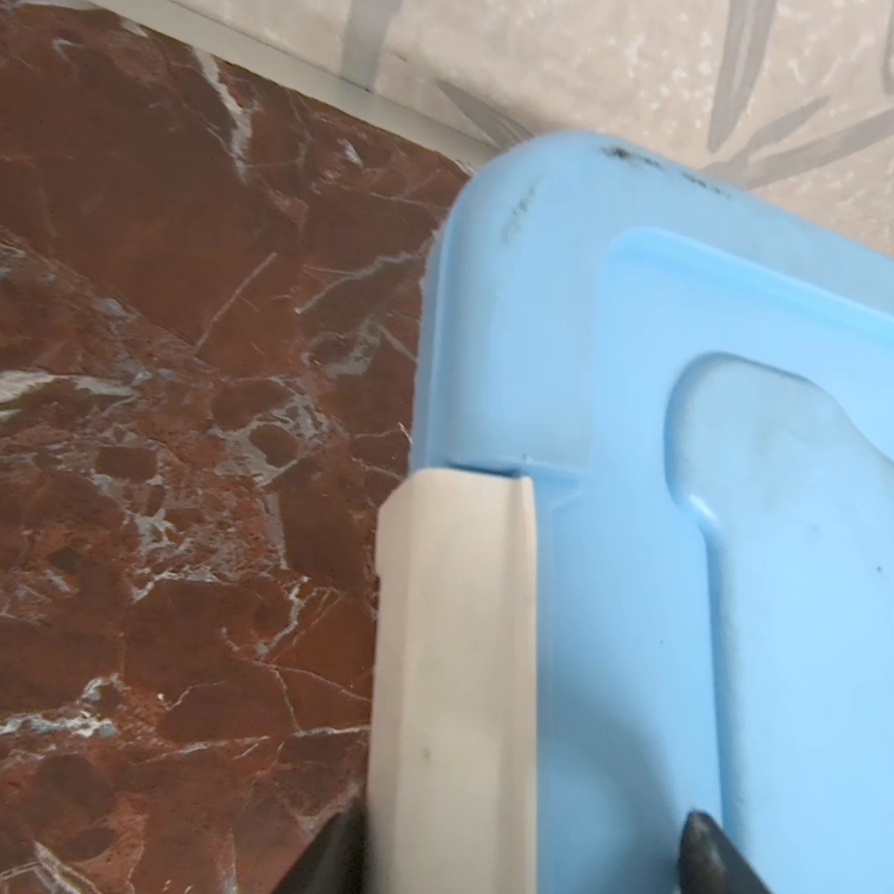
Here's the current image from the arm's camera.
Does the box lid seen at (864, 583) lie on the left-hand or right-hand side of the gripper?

Right.

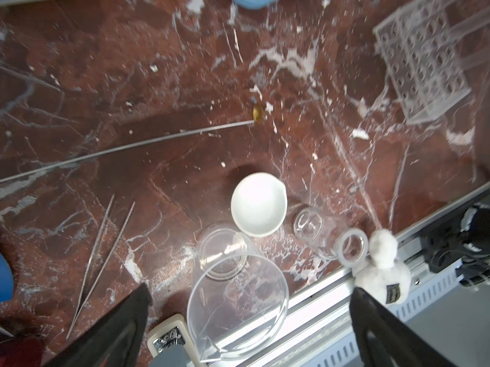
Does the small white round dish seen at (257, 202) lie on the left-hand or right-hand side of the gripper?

Right.

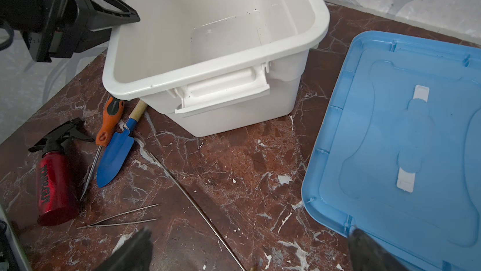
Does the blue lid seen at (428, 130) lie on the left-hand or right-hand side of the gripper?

Right.

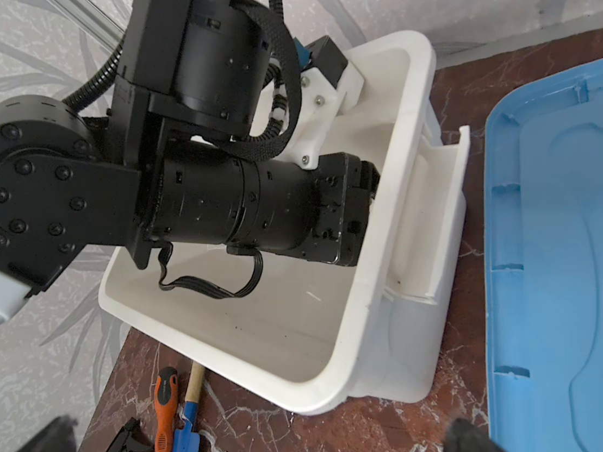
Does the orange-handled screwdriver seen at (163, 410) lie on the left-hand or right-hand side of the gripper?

Left.

